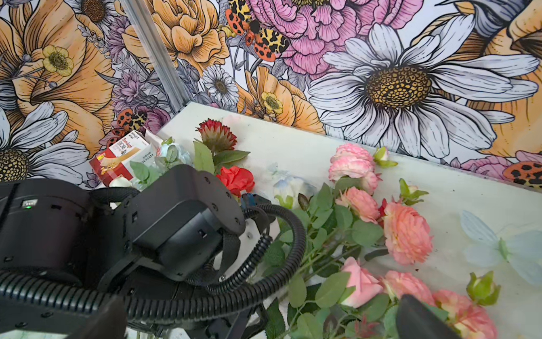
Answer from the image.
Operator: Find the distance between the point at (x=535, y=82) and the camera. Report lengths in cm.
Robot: 36.0 centimeters from the camera.
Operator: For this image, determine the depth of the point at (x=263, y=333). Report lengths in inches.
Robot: I'd say 15.5 inches.
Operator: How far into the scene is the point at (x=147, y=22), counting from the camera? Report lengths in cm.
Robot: Its depth is about 67.2 centimeters.
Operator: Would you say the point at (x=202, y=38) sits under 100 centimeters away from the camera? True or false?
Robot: True.
